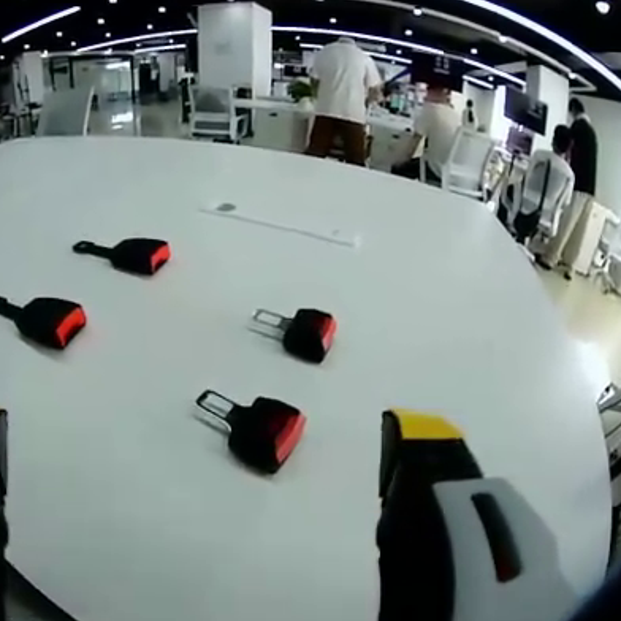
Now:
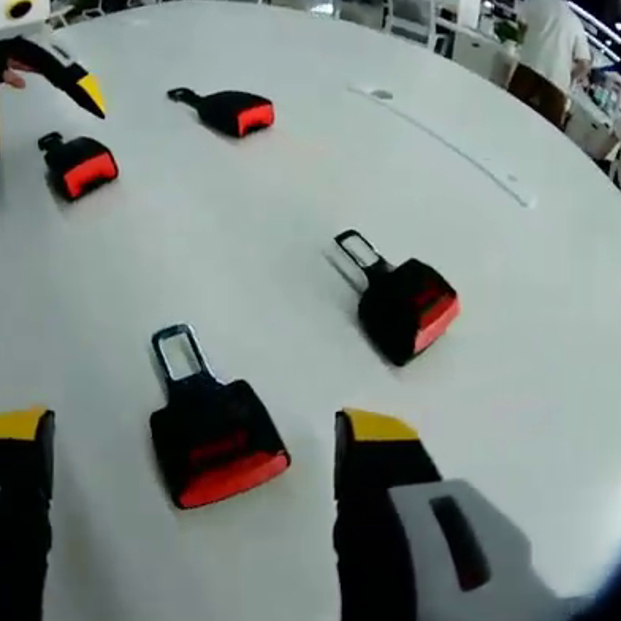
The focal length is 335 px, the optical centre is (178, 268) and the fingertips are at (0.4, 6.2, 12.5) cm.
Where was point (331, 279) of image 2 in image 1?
[259, 338]
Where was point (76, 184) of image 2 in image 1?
[64, 335]
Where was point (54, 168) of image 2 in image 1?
[26, 327]
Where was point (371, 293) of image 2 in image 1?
[288, 334]
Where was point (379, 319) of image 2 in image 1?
[298, 344]
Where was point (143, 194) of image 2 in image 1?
[106, 330]
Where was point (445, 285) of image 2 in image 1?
[323, 314]
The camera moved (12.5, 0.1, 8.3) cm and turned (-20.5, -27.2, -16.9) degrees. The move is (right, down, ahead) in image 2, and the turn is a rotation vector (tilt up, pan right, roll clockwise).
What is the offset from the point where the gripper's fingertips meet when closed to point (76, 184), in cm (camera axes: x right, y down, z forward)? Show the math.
Same point in image 1: (64, 335)
Lens distortion: small
With the camera's turn undone = (64, 335) rotated by (20.5, 27.2, 16.9) degrees = (231, 202)
Shift in x = 231 - 76 = 155 px
Pixels from centre = 231 - 178 = 53 px
Depth = (focal length · move right - pixels from centre · move ahead) / shift = (335 · 12.5 - 53 · 8.3) / 155 = (4187.5 - 439.9) / 155 = 3747.6 / 155 = 24.2 cm
Right of the camera ≈ -7.8 cm
Down from the camera ≈ -6.4 cm
Offset = (right, down, depth) - fingertips = (-7.8, -6.4, 24.2) - (0.4, 6.2, 12.5) = (-8.2, -12.6, 11.7) cm
Would the fingertips close on that exact spot? no
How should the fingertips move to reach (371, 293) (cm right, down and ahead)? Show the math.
Same point in image 1: (288, 334)
Lens distortion: too large to triangulate
Depth by eye ≈ 15.7 cm
Right of the camera ≈ 10.3 cm
Down from the camera ≈ 1.4 cm
Offset = (right, down, depth) - fingertips = (10.3, 1.4, 15.7) - (0.4, 6.2, 12.5) = (9.9, -4.8, 3.2) cm
Would the fingertips close on that exact spot? no
